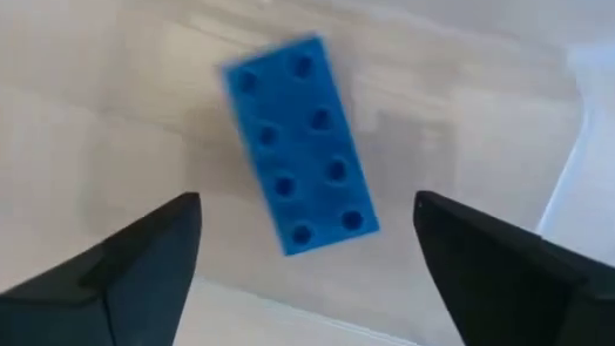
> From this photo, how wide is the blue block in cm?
Roughly 3.1 centimetres
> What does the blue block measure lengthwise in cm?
Roughly 6.1 centimetres
